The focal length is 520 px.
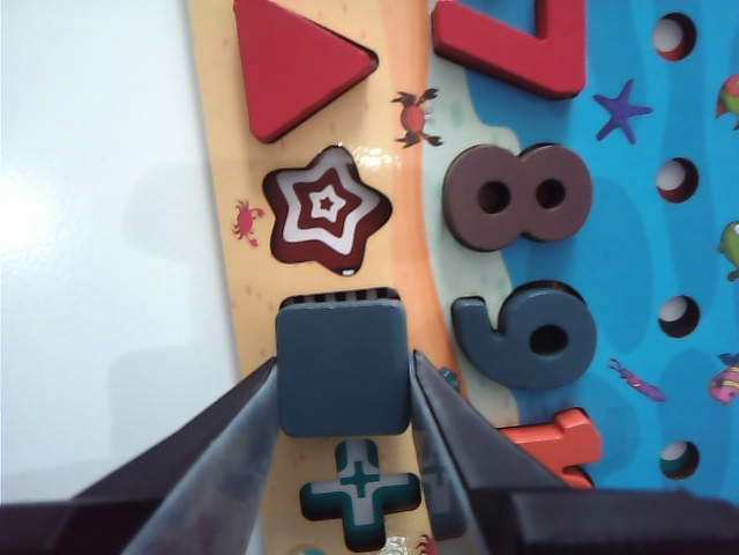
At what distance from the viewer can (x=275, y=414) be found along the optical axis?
0.119 meters

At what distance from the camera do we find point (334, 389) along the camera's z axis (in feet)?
0.399

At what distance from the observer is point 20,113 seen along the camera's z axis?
0.404ft

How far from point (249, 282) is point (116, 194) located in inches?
1.54

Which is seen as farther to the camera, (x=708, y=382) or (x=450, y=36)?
(x=708, y=382)

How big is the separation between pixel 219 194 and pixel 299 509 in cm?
9.1

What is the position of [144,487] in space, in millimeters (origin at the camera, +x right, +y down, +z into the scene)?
(-31, 29, 71)

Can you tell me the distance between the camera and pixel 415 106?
0.134 metres

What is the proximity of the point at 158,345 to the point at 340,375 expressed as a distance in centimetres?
5.3

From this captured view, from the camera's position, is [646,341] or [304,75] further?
[646,341]

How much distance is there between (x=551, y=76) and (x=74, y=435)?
0.149 meters

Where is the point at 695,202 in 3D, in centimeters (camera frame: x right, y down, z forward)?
(8.6, -2.0, 14.2)

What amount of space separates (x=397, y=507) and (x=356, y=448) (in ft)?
0.070

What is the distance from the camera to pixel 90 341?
0.134 meters

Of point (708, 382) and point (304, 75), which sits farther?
point (708, 382)

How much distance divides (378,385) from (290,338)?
0.023m

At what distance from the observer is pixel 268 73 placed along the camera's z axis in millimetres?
125

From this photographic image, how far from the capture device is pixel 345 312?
121 mm

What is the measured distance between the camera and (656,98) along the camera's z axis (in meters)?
0.137

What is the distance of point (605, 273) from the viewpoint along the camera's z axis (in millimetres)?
143

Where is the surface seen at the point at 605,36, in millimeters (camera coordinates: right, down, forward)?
(58, -61, 134)
